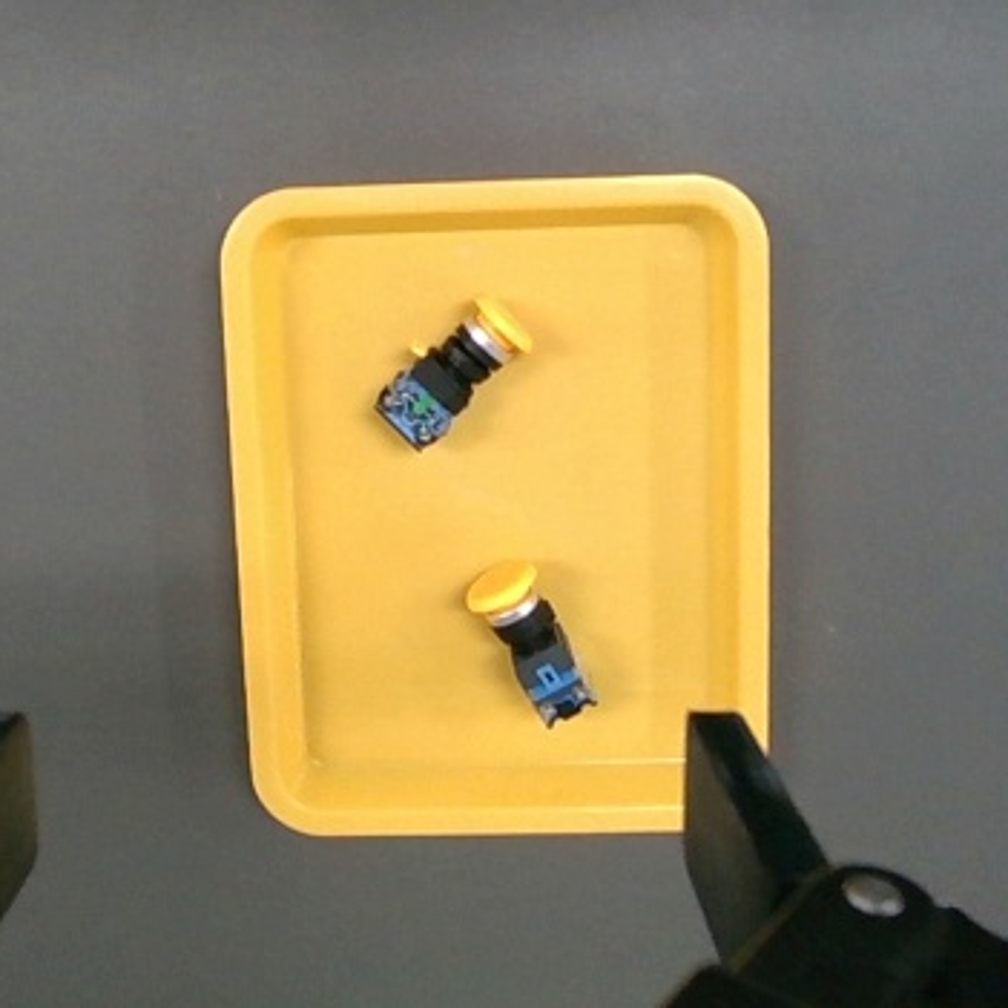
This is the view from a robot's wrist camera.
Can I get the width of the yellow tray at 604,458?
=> 10.4in.
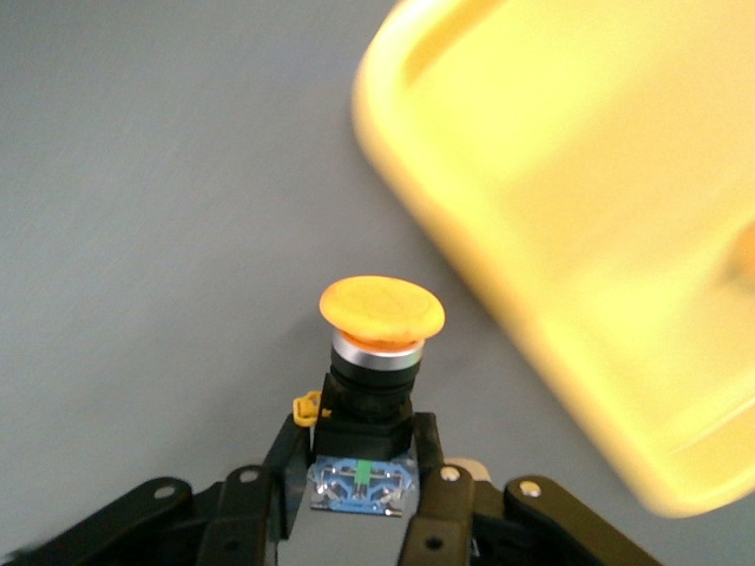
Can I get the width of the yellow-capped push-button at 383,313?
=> 1.5in.
